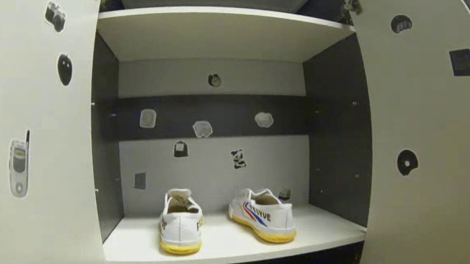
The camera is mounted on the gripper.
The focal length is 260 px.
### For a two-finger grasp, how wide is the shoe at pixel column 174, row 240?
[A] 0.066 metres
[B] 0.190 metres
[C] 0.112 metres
[A]

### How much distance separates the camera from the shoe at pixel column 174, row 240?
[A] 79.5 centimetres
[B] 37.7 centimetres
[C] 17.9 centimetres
[B]

